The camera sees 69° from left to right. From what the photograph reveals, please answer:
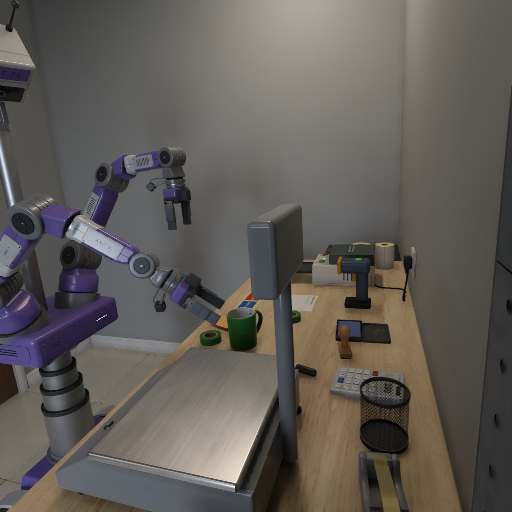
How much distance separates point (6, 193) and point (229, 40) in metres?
1.577

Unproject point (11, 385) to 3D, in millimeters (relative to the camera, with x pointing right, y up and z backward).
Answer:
(-1599, -847, -2419)

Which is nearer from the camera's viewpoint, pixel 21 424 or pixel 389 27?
pixel 389 27

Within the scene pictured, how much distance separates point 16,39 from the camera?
109.1 cm

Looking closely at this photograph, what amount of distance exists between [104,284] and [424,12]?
265.8 centimetres

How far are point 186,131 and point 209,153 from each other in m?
0.208

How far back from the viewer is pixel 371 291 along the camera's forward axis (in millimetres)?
1367

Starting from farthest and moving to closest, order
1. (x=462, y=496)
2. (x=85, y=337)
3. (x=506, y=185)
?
(x=85, y=337) → (x=462, y=496) → (x=506, y=185)

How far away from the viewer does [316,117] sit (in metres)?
2.125

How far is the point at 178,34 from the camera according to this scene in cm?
224.3

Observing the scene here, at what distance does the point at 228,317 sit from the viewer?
98.3cm

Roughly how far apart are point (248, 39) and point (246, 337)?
185.9cm

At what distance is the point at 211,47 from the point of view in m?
2.203

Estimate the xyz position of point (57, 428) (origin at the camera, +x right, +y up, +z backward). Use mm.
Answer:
(-713, -619, -1329)

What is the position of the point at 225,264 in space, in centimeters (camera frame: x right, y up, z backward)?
(-20.9, -5.8, -253.9)

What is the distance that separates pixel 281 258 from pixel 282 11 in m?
2.079

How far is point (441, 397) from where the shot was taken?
0.703 meters

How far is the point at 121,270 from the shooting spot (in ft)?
9.253

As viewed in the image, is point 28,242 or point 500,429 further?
point 28,242

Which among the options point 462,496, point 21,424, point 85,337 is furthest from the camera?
point 21,424

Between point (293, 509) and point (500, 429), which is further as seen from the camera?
point (293, 509)

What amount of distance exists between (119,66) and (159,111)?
0.395 m

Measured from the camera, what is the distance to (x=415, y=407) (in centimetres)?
72.9
